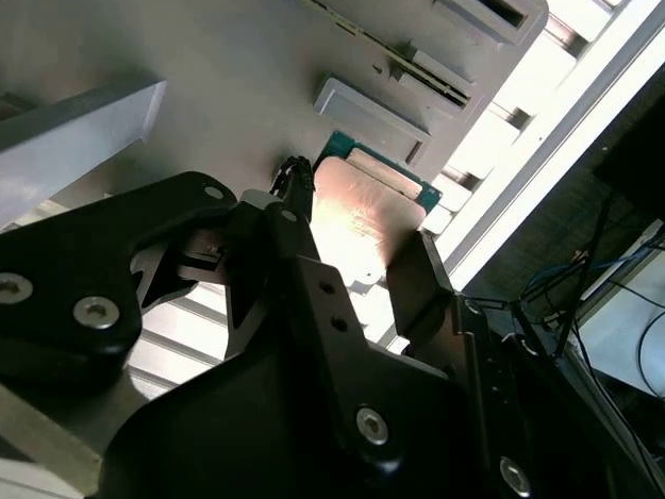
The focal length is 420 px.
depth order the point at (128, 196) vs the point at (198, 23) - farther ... point at (198, 23)
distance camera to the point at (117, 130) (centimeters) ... 17.6
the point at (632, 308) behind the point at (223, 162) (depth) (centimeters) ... 93.8
